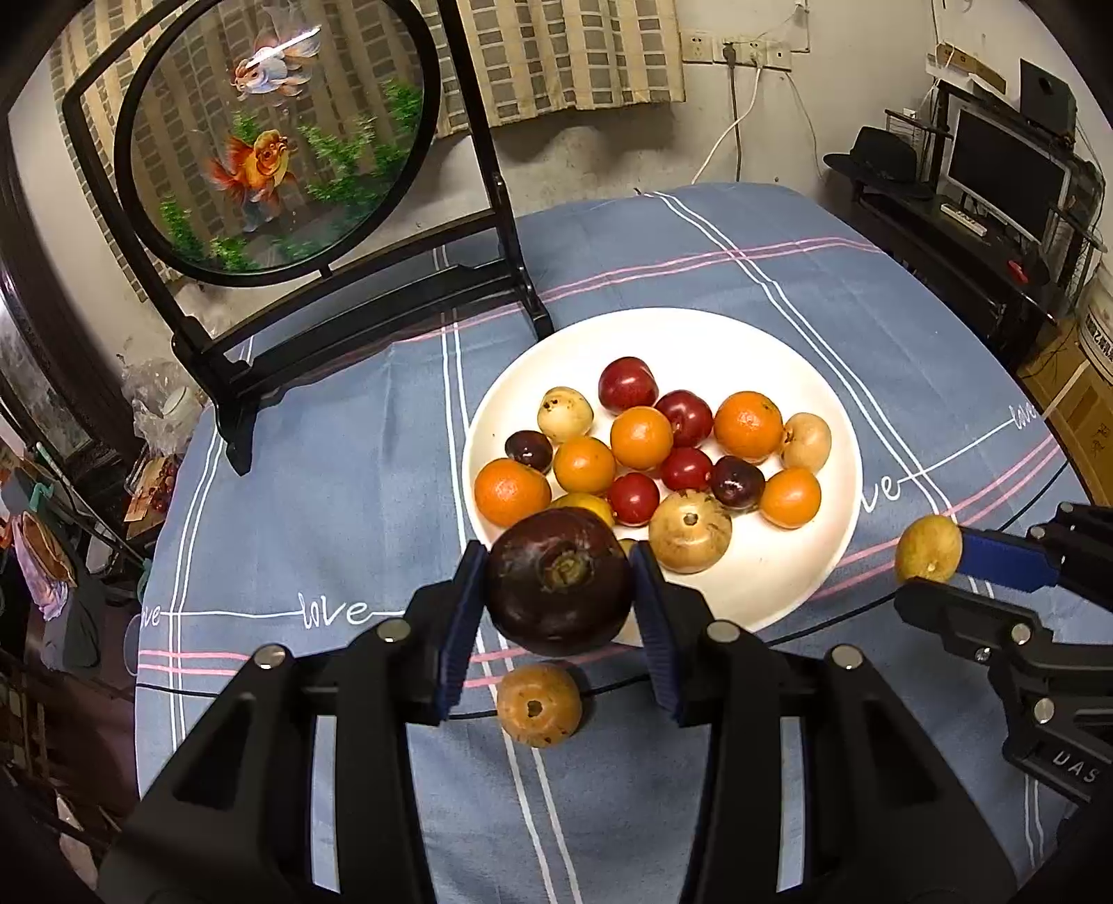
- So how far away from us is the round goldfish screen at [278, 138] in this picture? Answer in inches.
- About 8.8 inches
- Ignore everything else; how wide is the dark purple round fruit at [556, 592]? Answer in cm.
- About 3.8 centimetres
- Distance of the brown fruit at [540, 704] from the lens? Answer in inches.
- About 7.2 inches
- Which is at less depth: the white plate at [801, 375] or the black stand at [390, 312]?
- The white plate
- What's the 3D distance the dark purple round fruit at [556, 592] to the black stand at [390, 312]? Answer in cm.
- About 36.2 centimetres
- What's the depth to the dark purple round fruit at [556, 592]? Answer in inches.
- About 4.0 inches
